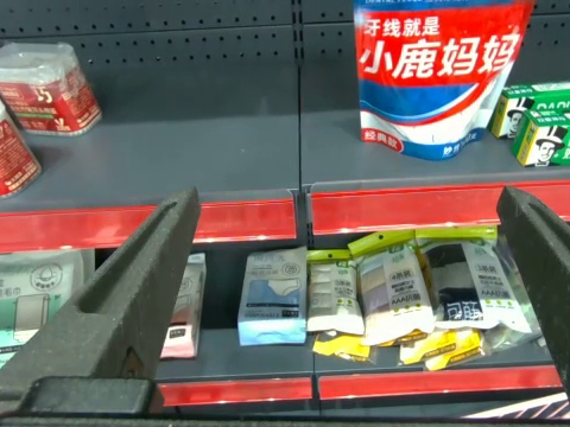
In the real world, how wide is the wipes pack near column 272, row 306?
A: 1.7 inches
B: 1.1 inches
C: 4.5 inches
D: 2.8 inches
C
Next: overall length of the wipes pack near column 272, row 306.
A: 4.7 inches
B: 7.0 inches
B
